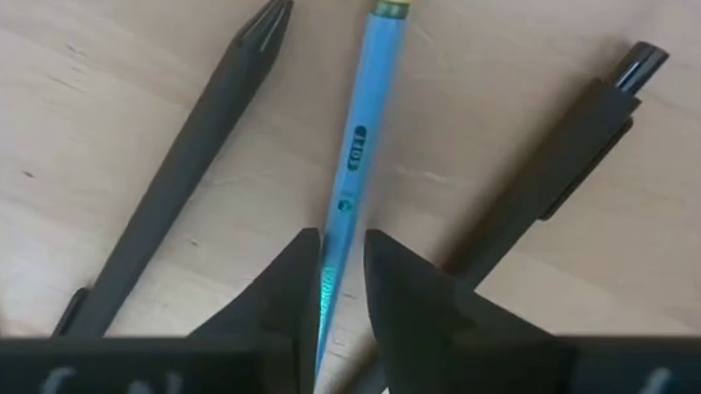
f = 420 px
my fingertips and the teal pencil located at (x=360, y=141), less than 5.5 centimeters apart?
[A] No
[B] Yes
[B]

